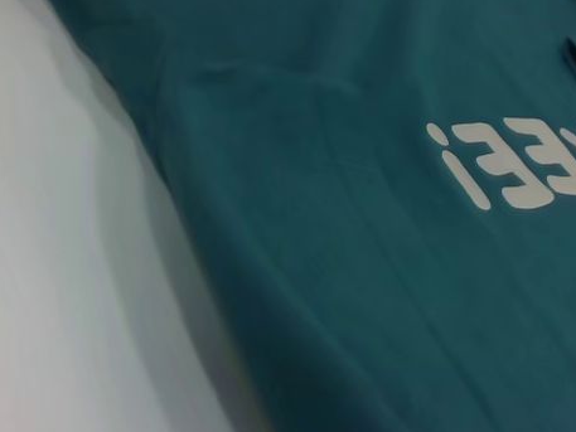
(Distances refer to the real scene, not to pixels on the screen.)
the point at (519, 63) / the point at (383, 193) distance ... 7.3 in
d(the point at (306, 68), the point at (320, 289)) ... 5.0 in
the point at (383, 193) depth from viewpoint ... 12.0 in
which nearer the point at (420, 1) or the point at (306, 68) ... the point at (306, 68)
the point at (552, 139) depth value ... 15.7 in
